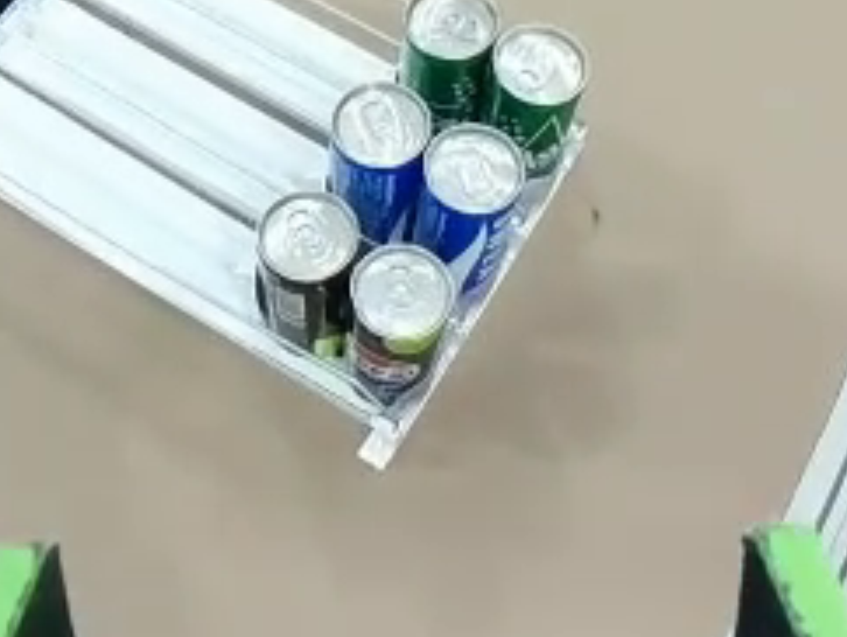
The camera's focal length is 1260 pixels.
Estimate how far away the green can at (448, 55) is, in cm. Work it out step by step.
Physical span ~ 4.7 cm
Edges: (405, 49), (492, 61)
Span in pixels = sqrt((492 - 405)**2 + (61 - 49)**2) = 88 px
Depth = focal length * physical span / span in pixels = 1260 * 4.7 / 88 = 67.3 cm
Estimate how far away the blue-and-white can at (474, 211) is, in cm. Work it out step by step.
Physical span ~ 4.7 cm
Edges: (421, 196), (509, 221)
Span in pixels = sqrt((509 - 421)**2 + (221 - 196)**2) = 91 px
Depth = focal length * physical span / span in pixels = 1260 * 4.7 / 91 = 65.1 cm
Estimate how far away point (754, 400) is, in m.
0.735
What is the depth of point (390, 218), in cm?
68.1
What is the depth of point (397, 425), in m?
0.695
